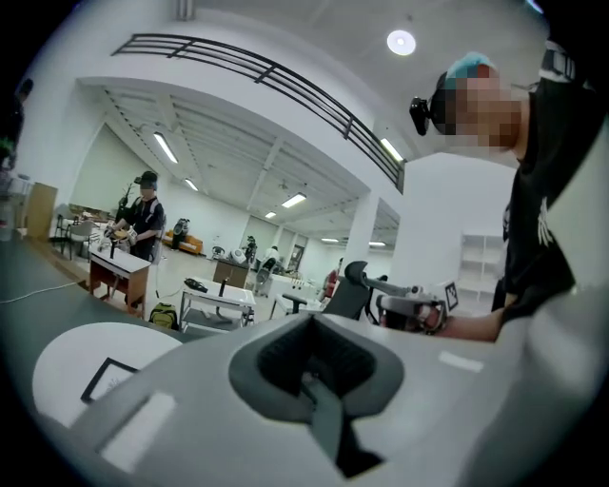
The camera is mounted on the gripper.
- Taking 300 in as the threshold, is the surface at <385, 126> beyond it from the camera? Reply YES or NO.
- NO
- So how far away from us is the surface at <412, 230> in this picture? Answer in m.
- I'd say 2.192 m.
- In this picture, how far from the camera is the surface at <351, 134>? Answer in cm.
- 211.8 cm from the camera.
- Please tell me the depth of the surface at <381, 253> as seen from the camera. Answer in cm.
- I'd estimate 499.3 cm.
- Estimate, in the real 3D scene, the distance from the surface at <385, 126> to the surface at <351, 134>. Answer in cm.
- The distance is about 313.2 cm.
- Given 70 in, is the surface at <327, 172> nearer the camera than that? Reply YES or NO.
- NO
